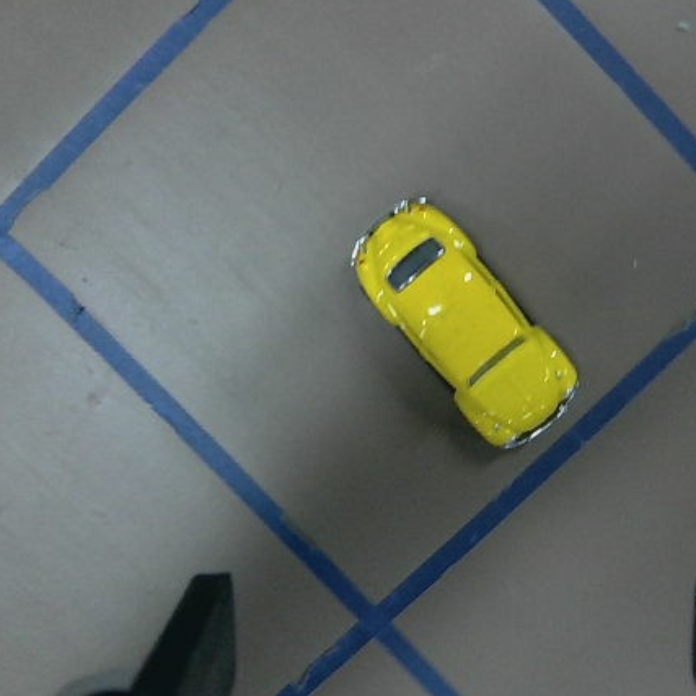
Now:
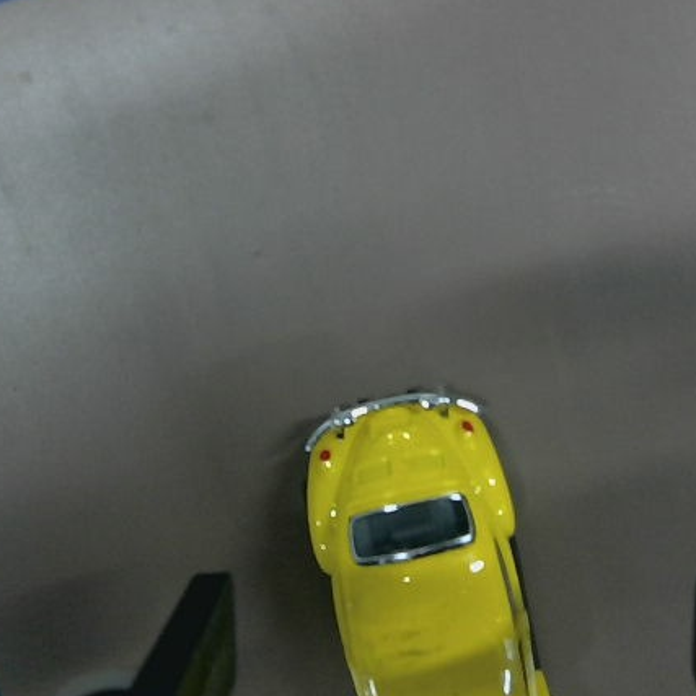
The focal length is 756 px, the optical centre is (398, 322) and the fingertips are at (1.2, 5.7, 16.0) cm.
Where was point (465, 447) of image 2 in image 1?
[425, 218]
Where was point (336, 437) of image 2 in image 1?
[363, 252]
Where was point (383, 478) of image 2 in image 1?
[391, 251]
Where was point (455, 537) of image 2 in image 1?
[435, 255]
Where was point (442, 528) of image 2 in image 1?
[428, 255]
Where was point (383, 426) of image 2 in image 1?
[381, 230]
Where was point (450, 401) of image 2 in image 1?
[408, 202]
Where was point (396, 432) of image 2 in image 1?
[388, 229]
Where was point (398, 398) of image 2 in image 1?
[386, 220]
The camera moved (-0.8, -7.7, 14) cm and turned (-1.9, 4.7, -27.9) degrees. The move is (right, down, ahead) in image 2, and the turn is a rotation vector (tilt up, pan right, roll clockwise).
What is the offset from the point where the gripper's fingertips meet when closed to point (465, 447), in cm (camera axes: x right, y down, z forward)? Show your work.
Match in image 1: (425, 218)
Lens distortion: small
Without the rotation = (425, 218) rotated by (1.9, -4.7, 27.9) degrees = (417, 204)
Parallax in y = 204 - 447 = -243 px
Pixels from centre = 204 - 322 = -118 px
Depth = (focal length × move down - pixels from centre × move ahead) / parallax = (756 × (-7.7) - (-118) × 14) / (-243) = (-5821.2 - (-1652)) / (-243) = -4169.2 / (-243) = 17.2 cm
Right of the camera = (x - centre x) × depth / focal length = (465 - 398) × 17.2 / 756 = 1.5 cm
Down from the camera = (y - centre y) × depth / focal length = (447 - 322) × 17.2 / 756 = 2.8 cm
From the fingertips = (right, down, depth) - fingertips = (1.5, 2.8, 17.2) - (1.2, 5.7, 16.0) = (0.3, -2.9, 1.2) cm
Would the fingertips close on that exact spot? no
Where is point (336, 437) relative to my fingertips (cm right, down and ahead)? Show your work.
Match in image 1: (363, 252)
Lens distortion: small
Without the rotation = (363, 252) rotated by (1.9, -4.7, 27.9) degrees = (346, 204)
Parallax in y = 204 - 437 = -233 px
Pixels from centre = 204 - 322 = -118 px
Depth = (focal length × move down - pixels from centre × move ahead) / parallax = (756 × (-7.7) - (-118) × 14) / (-233) = (-5821.2 - (-1652)) / (-233) = -4169.2 / (-233) = 17.9 cm
Right of the camera = (x - centre x) × depth / focal length = (336 - 398) × 17.9 / 756 = -1.5 cm
Down from the camera = (y - centre y) × depth / focal length = (437 - 322) × 17.9 / 756 = 2.7 cm
From the fingertips = (right, down, depth) - fingertips = (-1.5, 2.7, 17.9) - (1.2, 5.7, 16.0) = (-2.7, -3.0, 1.9) cm
Would the fingertips close on that exact spot? no
